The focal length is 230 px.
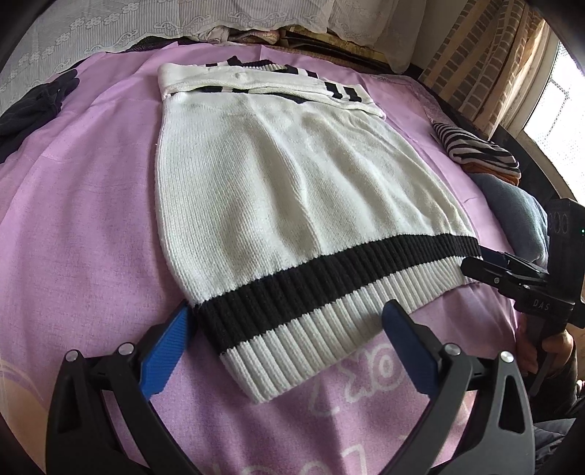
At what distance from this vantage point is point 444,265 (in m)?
0.15

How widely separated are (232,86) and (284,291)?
281 millimetres

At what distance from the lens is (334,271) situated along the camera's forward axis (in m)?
0.12

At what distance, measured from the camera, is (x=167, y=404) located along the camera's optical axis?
0.07 metres

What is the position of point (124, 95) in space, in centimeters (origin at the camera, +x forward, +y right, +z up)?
(20.2, -23.4, 20.5)

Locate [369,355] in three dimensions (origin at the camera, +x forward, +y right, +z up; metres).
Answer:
(0.105, 0.043, -0.062)

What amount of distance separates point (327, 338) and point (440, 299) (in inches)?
4.02

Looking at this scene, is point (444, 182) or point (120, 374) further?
point (444, 182)

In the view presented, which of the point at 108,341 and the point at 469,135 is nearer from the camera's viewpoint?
the point at 108,341

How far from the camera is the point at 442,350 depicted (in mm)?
63

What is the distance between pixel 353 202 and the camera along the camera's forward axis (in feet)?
0.52

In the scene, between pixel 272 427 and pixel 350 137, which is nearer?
pixel 272 427

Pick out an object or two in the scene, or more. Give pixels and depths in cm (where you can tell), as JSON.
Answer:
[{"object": "zebra-striped cloth", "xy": [475, 150]}, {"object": "purple bedspread", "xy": [84, 227]}, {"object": "grey-blue cloth", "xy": [519, 219]}, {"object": "white knit sweater", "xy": [278, 190], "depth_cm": 15.1}, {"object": "dark garment", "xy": [37, 106]}]

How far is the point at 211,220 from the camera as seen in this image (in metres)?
0.13

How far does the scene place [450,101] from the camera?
530 mm

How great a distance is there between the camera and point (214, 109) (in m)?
0.21

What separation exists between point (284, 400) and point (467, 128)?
0.86 m

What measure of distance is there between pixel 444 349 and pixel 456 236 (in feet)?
0.56
